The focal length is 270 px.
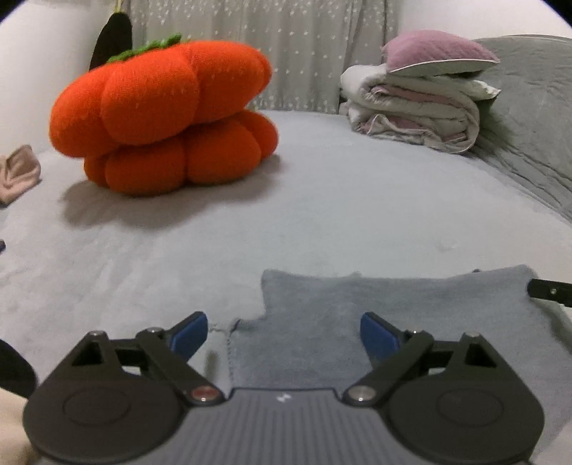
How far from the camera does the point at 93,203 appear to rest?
1.034ft

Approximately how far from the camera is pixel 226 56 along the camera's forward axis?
0.265m

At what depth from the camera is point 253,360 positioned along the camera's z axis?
0.145 m

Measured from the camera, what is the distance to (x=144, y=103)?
0.237 meters

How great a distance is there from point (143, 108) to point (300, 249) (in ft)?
0.768

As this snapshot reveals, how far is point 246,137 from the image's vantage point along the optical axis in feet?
1.235

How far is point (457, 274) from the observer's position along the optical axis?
229 millimetres

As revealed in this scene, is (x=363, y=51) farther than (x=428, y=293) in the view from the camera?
Yes

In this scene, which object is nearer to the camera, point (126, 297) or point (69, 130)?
point (126, 297)

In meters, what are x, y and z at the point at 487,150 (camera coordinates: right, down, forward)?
(0.747, -0.352, 0.707)

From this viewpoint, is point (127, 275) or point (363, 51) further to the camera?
point (363, 51)

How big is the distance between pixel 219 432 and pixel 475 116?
107.6 centimetres

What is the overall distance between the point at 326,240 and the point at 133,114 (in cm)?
25.7

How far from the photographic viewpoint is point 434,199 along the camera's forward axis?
387 mm

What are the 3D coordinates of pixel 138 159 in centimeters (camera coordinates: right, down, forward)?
(-19.0, -11.6, 30.3)

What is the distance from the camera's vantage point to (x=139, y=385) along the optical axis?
2.19 inches

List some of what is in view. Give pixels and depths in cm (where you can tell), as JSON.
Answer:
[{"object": "gauzy star-dotted curtain", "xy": [304, 47], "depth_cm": 155.7}, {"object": "bed", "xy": [322, 200], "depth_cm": 34.1}, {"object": "beige cloth", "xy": [18, 172]}, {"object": "blue-grey garment", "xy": [354, 322]}, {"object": "folded white-and-pink quilt", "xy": [415, 111], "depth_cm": 72.6}, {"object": "mauve pillow", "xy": [436, 54], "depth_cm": 53.5}]

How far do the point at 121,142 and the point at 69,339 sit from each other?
23.8 centimetres
